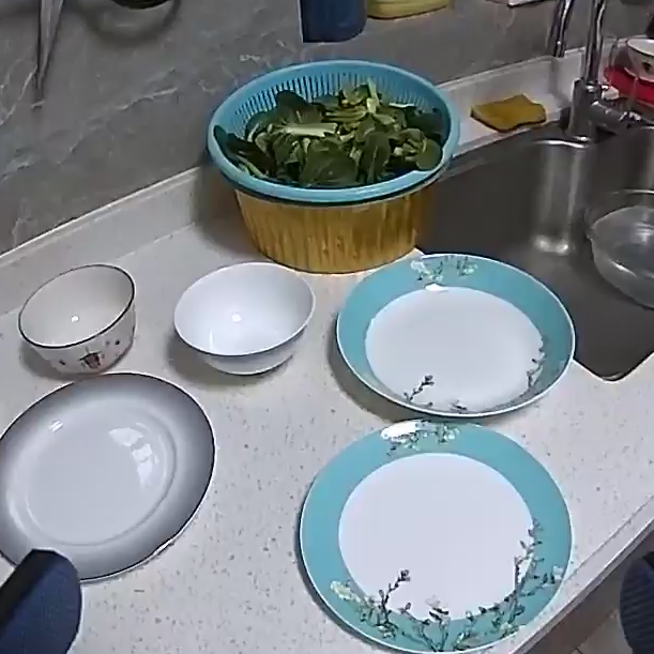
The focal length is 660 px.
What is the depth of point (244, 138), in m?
0.646
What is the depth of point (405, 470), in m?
0.463
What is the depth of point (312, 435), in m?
0.497
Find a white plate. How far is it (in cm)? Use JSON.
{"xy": [99, 474], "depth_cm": 47.5}
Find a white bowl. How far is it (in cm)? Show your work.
Position in the image: (241, 319)
Endpoints: (190, 287), (297, 341)
Size in pixels = √((297 - 190)² + (341 - 287)²) = 120 px
Real size ≈ 10.2 cm
Distance from the camera = focal length × real size / size in pixels = 660 × 10.2 / 120 = 56.1 cm
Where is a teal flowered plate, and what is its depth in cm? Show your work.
Position in the image: (431, 536)
Endpoints: (300, 536), (571, 536)
Size in pixels = 571 - 300 = 271 px
Real size ≈ 18.0 cm
Distance from the camera = focal length × real size / size in pixels = 660 × 18.0 / 271 = 43.8 cm
